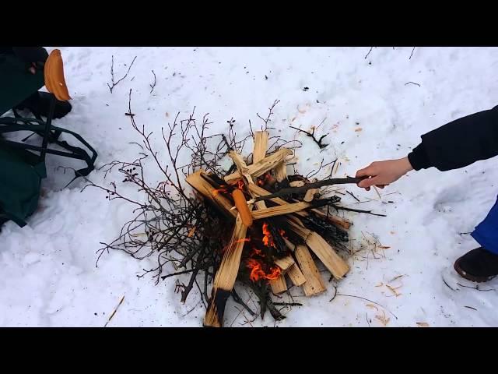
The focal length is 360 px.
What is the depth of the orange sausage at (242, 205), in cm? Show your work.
Edge pixels: (234, 189), (250, 226)
True size ≈ 25.1 cm
Size in the image = √((250 − 234)² + (226 − 189)²) = 40 px
Distance from the camera = focal length × true size ÷ size in the image = 360 × 25.1 ÷ 40 = 225.9 cm
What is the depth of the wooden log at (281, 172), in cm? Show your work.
Edge pixels: (280, 163), (280, 181)
True size ≈ 14.8 cm
Size in the image = 181 − 163 = 18 px
Distance from the camera = focal length × true size ÷ size in the image = 360 × 14.8 ÷ 18 = 296.0 cm
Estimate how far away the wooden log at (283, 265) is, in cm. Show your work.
Edge pixels: (278, 267), (291, 256)
True size ≈ 11.8 cm
Size in the image = √((291 − 278)² + (267 − 256)²) = 17 px
Distance from the camera = focal length × true size ÷ size in the image = 360 × 11.8 ÷ 17 = 249.9 cm
